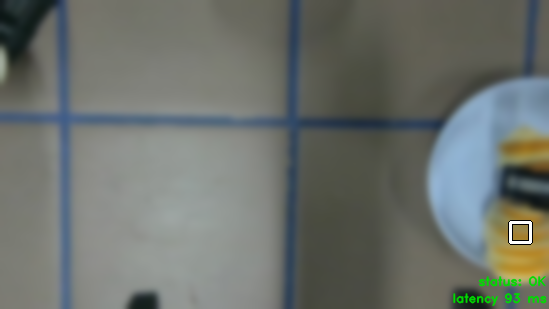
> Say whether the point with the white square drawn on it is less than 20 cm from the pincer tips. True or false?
false
